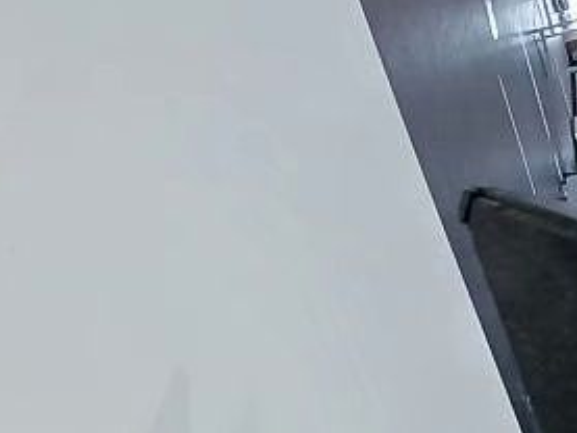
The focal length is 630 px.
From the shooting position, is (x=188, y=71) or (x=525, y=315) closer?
(x=525, y=315)

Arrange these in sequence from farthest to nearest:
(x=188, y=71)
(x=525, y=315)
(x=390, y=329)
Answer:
1. (x=390, y=329)
2. (x=188, y=71)
3. (x=525, y=315)

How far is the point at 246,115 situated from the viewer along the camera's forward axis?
198 mm

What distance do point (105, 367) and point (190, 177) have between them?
5.7 centimetres

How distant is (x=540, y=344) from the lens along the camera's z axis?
0.287 feet

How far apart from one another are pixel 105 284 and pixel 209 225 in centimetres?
4.5

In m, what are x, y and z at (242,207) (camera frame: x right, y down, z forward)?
(-0.014, -0.003, 0.189)

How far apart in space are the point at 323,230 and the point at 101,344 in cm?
12.0

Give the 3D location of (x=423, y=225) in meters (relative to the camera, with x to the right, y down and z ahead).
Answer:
(0.065, 0.004, 0.336)

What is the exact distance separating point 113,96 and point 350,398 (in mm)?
143

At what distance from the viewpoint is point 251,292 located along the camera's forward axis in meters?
0.187

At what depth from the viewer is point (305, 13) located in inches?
9.79

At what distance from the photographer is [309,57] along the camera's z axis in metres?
0.247

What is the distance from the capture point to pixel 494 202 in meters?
0.096

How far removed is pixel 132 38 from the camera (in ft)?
0.498

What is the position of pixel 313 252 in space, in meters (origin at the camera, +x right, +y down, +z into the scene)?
(0.008, 0.012, 0.226)

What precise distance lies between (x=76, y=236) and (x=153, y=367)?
0.037 m

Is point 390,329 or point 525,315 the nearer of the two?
point 525,315

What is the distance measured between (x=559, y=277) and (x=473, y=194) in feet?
0.074

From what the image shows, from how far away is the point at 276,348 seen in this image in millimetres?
194

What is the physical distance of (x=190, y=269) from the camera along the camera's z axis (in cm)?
16.2

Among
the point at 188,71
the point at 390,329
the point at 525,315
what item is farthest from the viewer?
the point at 390,329
